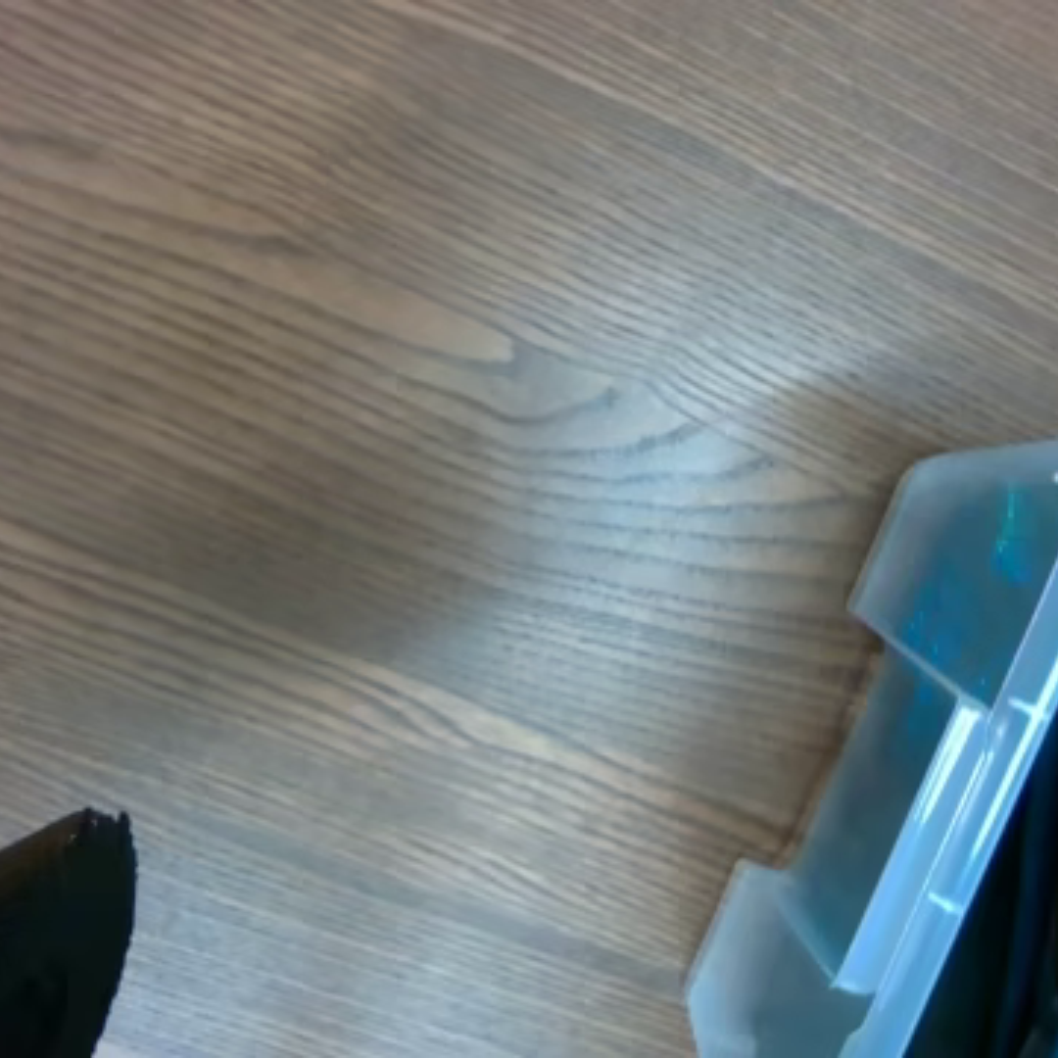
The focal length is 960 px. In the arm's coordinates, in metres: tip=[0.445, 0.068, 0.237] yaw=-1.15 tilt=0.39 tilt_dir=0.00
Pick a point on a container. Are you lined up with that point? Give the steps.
Container: pixel (1012, 518)
Spot straight below the gripper: (472, 561)
Offset right in the image ≈ 0.147 m
Offset up in the image ≈ 0.022 m
Image right, in the arm's axes = (cos(yaw), sin(yaw)) = (cos(-1.15), sin(-1.15)) = (0.408, -0.913)
Image up, in the arm's axes = (-sin(yaw), cos(yaw)) = (0.913, 0.408)
Move = offset right * image right + offset up * image up = 0.147 * (0.408, -0.913) + 0.022 * (0.913, 0.408) = (0.080, -0.125) m
New position = tip + move = (0.445, 0.068) + (0.080, -0.125) = (0.525, -0.057) m
Length of the move = sqrt(0.080^2 + (-0.125)^2) = 0.148 m
Lined up (within 0.02 m)? 0.148 >= 0.02, so no
